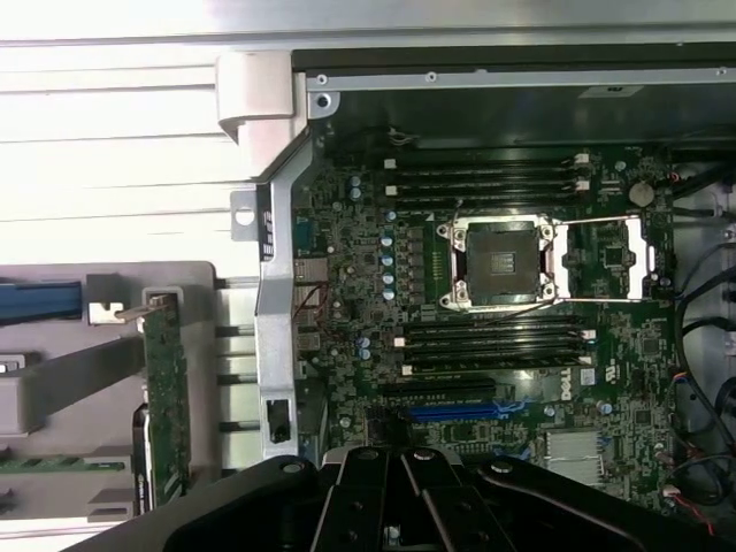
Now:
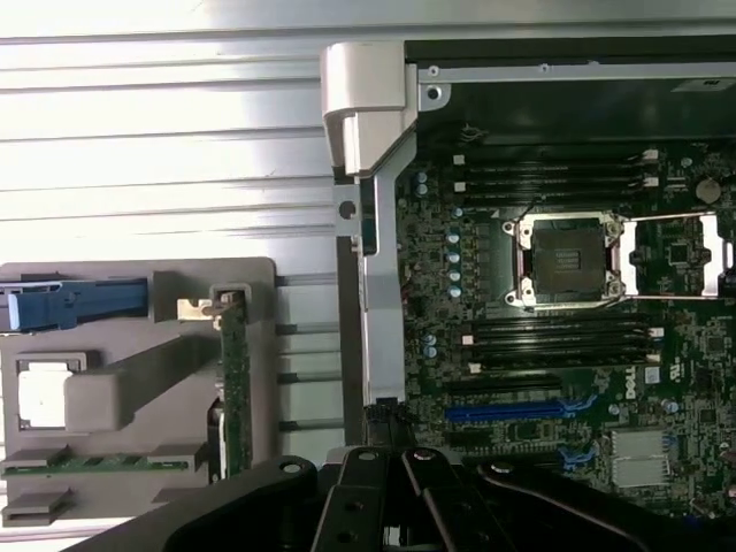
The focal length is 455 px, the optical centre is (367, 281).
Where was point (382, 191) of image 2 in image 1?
[278, 197]
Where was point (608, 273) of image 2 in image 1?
[543, 275]
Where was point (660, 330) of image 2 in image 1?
[592, 332]
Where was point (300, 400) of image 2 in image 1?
[241, 401]
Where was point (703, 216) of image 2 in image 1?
[628, 220]
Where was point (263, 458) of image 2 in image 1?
[204, 459]
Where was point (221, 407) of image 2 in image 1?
[147, 408]
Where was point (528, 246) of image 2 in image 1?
[462, 249]
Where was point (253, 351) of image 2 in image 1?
[193, 353]
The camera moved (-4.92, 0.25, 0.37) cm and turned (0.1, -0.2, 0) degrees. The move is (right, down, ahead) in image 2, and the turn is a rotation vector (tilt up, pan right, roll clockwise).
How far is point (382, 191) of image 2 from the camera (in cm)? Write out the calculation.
Same point in image 1: (278, 197)
Lens distortion: small
Without the rotation = (278, 197) rotated by (-0.1, 0.2, 0) degrees = (280, 198)
Disparity in x = 280 - 382 = -102 px
Pixels from centre = 280 - 367 = -87 px
Depth = (focal length · move right - pixels from centre · move ahead) / disparity = (455 · (-4.92) - (-87) · 0.37) / (-102) = (-2238.6 - (-32.19)) / (-102) = -2206.41 / (-102) = 21.6 cm
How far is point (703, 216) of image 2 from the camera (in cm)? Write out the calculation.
Same point in image 1: (628, 220)
Lens distortion: small
Without the rotation = (628, 220) rotated by (-0.1, 0.2, 0) degrees = (630, 221)
Disparity in x = 630 - 703 = -73 px
Pixels from centre = 630 - 367 = 263 px
Depth = (focal length · move right - pixels from centre · move ahead) / disparity = (455 · (-4.92) - 263 · 0.37) / (-73) = (-2238.6 - 97.31) / (-73) = -2335.91 / (-73) = 32.0 cm
